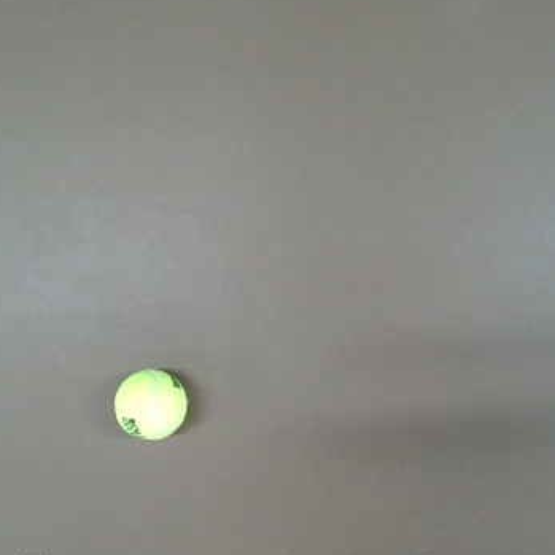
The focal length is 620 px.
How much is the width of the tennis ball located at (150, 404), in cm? 6.8 centimeters, roughly.
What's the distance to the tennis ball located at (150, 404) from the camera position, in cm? Its depth is about 57.8 centimeters.
